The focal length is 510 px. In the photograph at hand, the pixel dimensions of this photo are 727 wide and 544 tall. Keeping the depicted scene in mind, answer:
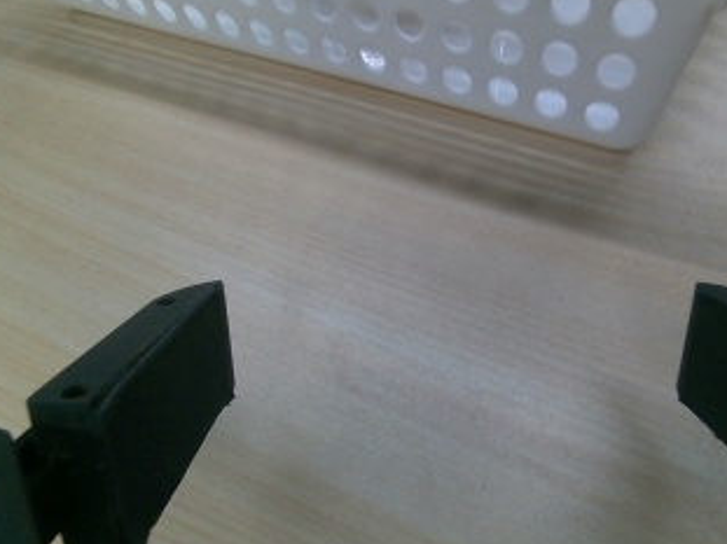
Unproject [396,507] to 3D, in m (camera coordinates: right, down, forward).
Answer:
(0.007, 0.049, 0.106)

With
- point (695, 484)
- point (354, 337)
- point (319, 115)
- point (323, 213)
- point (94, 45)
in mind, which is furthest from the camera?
point (94, 45)

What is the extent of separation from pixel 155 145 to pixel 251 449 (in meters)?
0.11

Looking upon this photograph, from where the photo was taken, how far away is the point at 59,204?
168 mm

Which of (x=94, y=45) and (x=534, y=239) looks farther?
(x=94, y=45)

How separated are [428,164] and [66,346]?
0.11 meters

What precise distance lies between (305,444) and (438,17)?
0.11 metres

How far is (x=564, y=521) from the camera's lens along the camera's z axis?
9.9cm

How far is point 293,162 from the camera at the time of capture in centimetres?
16.1

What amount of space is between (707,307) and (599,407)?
4.0 centimetres

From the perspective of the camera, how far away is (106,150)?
0.583ft

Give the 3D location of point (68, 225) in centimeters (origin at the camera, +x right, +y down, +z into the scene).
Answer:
(-8.9, -1.4, 16.2)

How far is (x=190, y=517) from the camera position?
111 millimetres

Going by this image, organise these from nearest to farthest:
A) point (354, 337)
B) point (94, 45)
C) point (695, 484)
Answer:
point (695, 484)
point (354, 337)
point (94, 45)

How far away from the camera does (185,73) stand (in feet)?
0.63

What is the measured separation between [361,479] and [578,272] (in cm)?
7.4

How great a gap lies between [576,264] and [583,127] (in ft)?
0.13

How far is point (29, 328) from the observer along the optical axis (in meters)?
0.14

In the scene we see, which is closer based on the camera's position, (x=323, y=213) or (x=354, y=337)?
(x=354, y=337)

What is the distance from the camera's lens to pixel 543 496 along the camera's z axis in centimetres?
10.2

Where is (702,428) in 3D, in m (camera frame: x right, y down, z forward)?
(0.074, 0.034, 0.104)

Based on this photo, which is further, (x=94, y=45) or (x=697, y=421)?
(x=94, y=45)

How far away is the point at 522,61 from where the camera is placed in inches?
5.07
